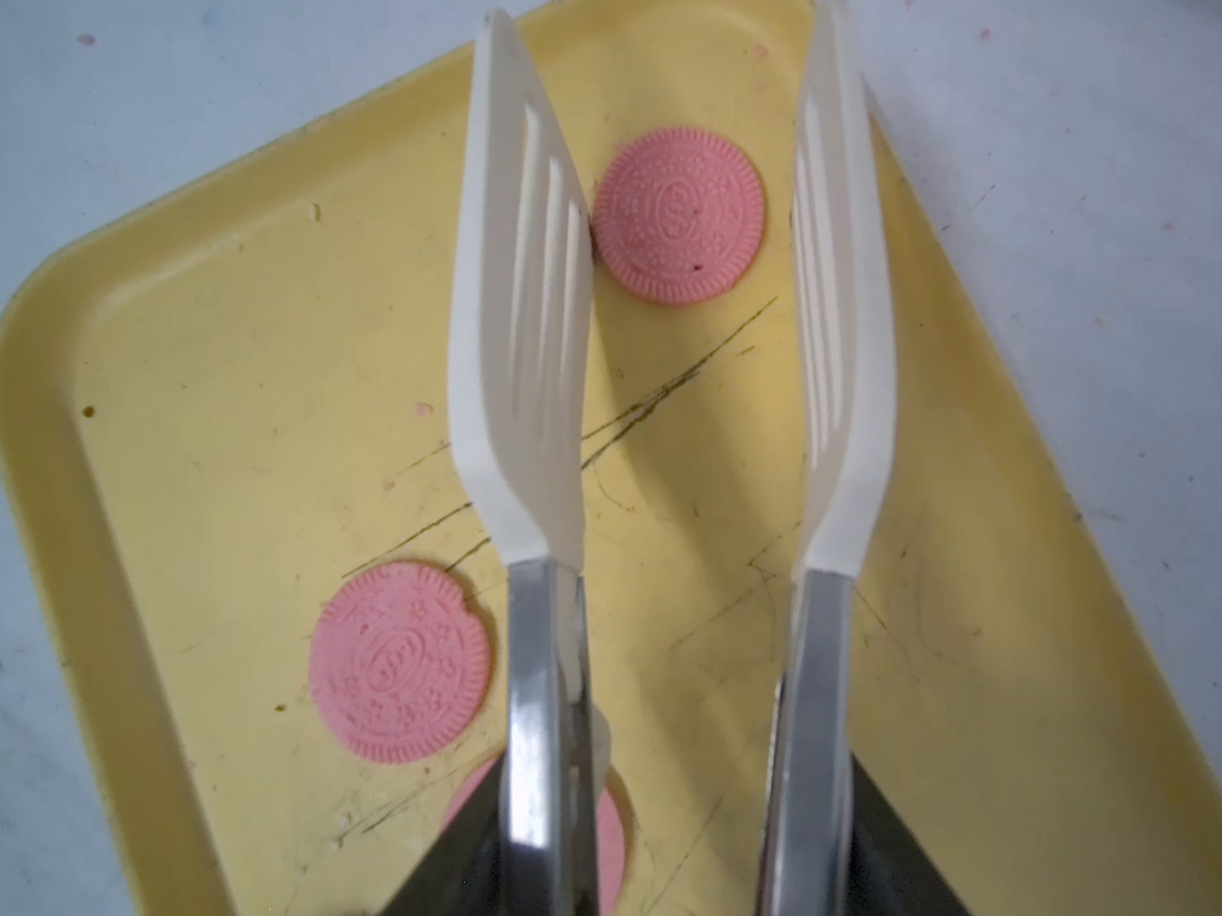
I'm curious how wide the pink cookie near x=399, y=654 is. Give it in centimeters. 4.1 cm
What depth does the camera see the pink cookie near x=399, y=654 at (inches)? 5.1 in
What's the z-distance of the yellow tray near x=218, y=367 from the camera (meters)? 0.142 m
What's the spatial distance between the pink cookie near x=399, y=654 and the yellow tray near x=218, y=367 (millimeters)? 84 mm
